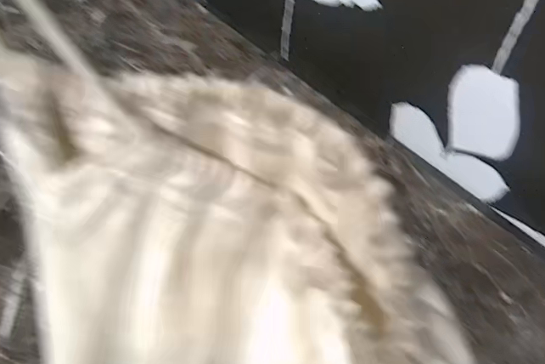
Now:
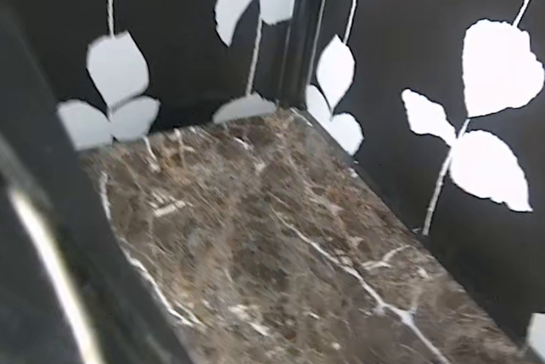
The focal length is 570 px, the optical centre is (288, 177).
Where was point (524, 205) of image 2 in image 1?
[372, 2]
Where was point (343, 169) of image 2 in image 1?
[190, 6]
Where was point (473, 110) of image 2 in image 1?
out of view
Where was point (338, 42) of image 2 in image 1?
out of view
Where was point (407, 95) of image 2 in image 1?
out of view
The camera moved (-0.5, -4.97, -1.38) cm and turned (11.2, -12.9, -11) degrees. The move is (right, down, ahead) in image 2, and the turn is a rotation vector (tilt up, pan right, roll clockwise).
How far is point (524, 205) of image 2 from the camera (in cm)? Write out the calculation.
Same point in image 1: (372, 2)
Lens distortion: small, but non-square pixels can throw off triangulation
Estimated depth ≈ 57.5 cm
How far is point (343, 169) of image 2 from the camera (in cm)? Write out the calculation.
Same point in image 1: (190, 6)
Lens distortion: small, but non-square pixels can throw off triangulation
Estimated depth ≈ 73.9 cm
